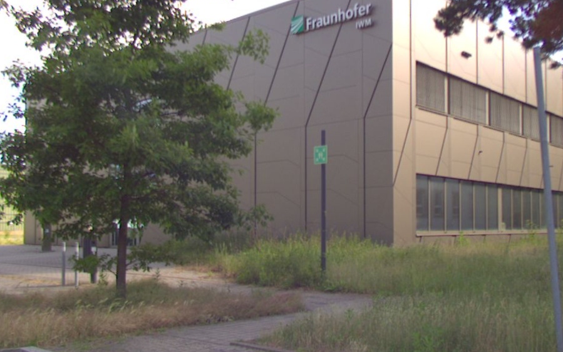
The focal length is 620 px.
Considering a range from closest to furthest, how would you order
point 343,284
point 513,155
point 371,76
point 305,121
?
point 343,284
point 371,76
point 305,121
point 513,155

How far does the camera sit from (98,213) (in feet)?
32.0

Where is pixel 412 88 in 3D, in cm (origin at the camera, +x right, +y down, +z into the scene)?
(471, -303, 2259)

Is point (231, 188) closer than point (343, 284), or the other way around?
point (231, 188)

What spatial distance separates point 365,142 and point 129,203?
41.6 ft

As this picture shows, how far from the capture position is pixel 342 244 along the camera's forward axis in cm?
1870

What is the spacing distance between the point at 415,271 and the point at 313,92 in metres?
11.6

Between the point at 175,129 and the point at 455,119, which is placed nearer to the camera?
the point at 175,129

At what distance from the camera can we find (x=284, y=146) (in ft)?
81.9

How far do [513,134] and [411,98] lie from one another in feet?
29.7

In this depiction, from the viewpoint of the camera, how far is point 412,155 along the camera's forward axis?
2245 cm

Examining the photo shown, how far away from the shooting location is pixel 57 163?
1086cm

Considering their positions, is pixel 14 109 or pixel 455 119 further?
pixel 455 119

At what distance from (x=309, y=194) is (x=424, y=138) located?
4.76 metres

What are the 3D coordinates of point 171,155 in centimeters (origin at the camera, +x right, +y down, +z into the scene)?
(-165, -30, 944)

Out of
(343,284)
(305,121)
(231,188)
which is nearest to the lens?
(231,188)

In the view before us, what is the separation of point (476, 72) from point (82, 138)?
21.0 metres

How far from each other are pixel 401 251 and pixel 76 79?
12745mm

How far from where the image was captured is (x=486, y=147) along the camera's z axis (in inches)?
1071

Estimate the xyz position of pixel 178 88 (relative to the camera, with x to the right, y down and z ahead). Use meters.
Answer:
(-1.68, -1.39, 10.33)

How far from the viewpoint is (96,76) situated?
899cm

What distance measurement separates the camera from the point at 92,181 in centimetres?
941

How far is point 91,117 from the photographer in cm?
935
